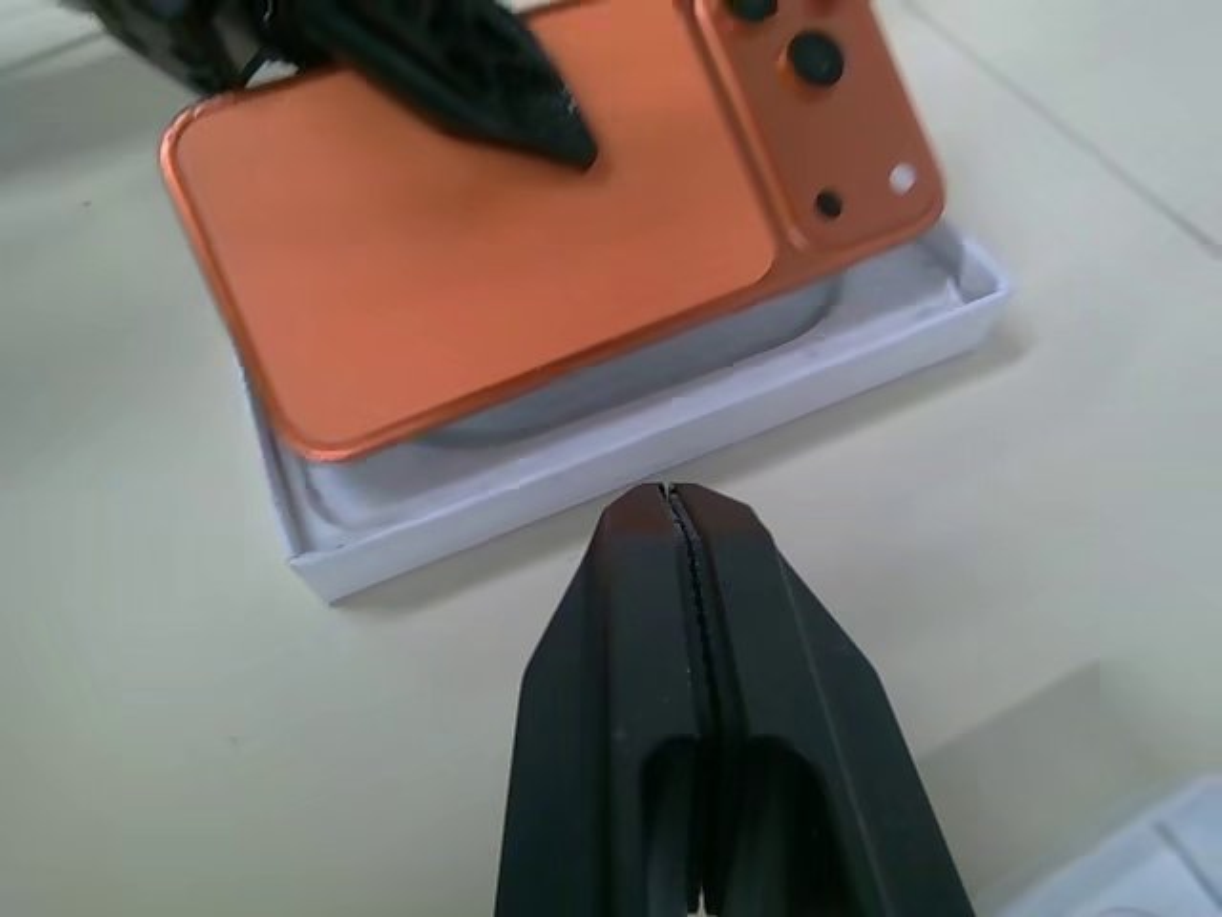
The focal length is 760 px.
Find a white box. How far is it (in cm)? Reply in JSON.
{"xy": [930, 276], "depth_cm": 21.0}
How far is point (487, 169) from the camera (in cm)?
15.4
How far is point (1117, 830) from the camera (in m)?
0.137
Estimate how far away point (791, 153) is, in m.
0.169
